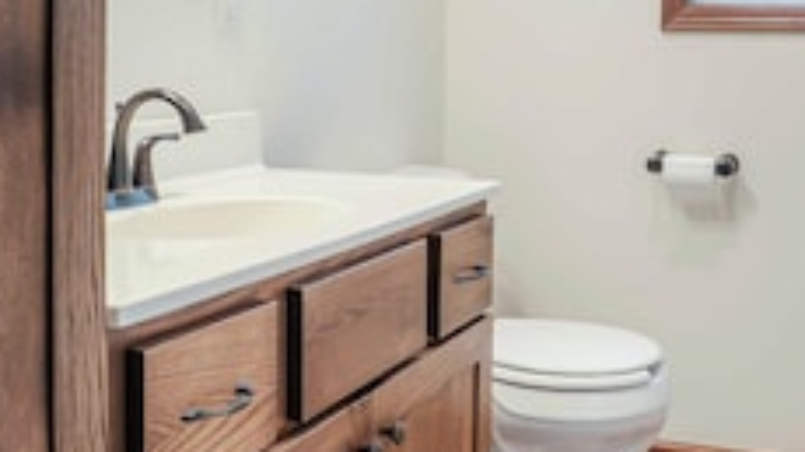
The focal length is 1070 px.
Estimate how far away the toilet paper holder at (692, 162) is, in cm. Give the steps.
Endpoints: (644, 163), (740, 168)
Actual size ≈ 23.8 cm
Apparent size = √((740 - 644)² + (168 - 163)²) = 96 px
Depth = focal length · actual size / apparent size = 1070 · 23.8 / 96 = 265.3 cm
